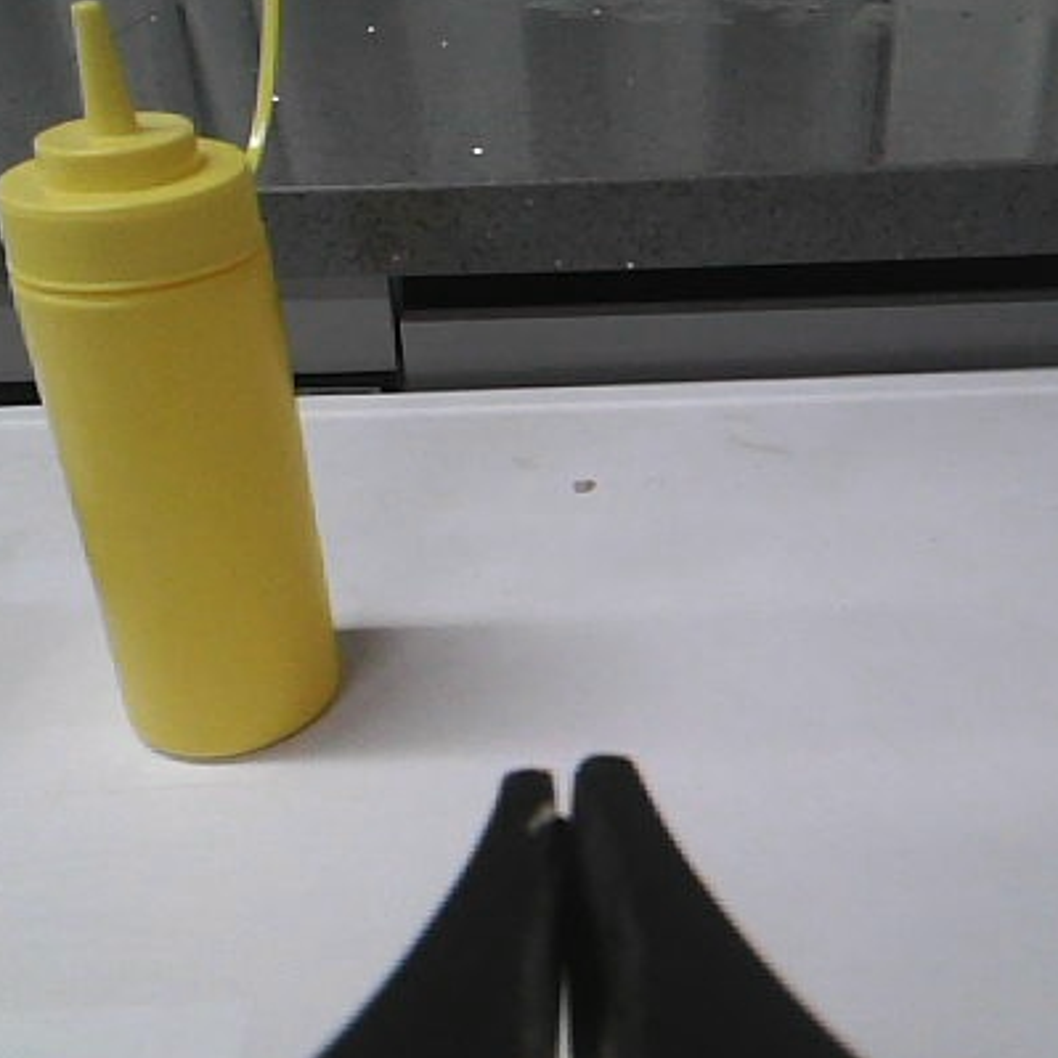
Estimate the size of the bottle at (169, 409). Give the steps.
True size ≈ 20.0 cm
Endpoints: (84, 4), (241, 751)
Size in pixels = √((241 − 84)² + (751 − 4)²) = 763 px
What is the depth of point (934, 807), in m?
0.350
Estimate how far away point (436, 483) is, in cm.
51.8
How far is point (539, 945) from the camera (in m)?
0.083
